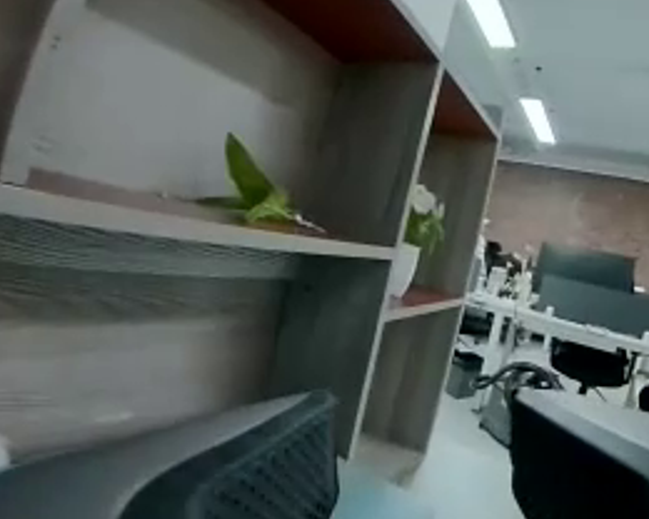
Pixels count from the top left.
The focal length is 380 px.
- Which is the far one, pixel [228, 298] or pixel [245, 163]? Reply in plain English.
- I think pixel [228, 298].
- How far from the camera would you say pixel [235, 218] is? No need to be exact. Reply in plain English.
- Close to 27 cm.
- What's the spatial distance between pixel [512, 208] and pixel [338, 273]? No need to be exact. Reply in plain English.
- Estimated: 484 cm.
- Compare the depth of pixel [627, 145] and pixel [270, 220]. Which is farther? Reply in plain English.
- Pixel [627, 145] is further.
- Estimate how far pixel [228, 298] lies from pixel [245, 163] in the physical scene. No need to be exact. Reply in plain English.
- Looks like 15 cm.
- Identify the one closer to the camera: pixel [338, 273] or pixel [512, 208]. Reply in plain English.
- Pixel [338, 273] is in front.
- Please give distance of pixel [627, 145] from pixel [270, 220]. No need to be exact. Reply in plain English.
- About 510 cm apart.
